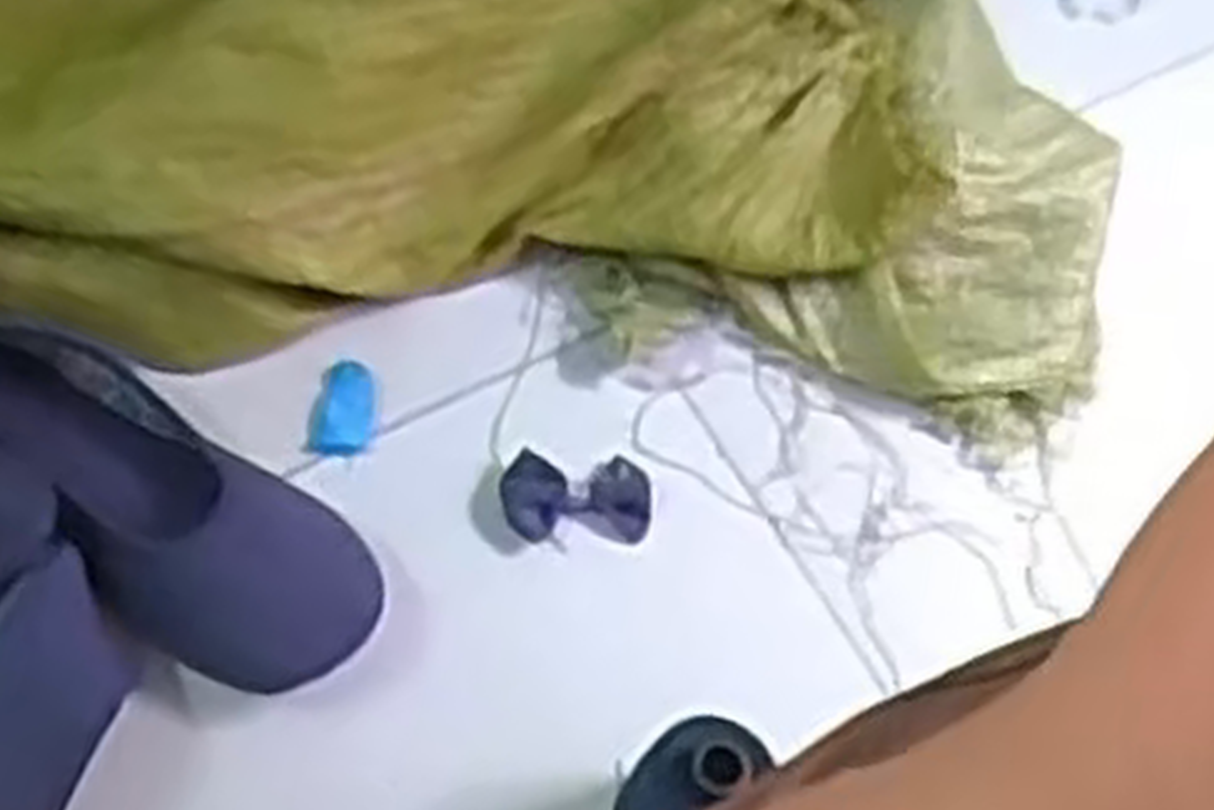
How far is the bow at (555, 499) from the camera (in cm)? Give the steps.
Endpoints: (498, 496), (652, 497)
Physical size ~ 7.5 cm
Size in pixels = sqrt((652 - 498)**2 + (497 - 496)**2) = 154 px
Focal length ~ 1880 px
Distance from the camera = focal length * physical size / size in pixels = 1880 * 7.5 / 154 = 91.6 cm
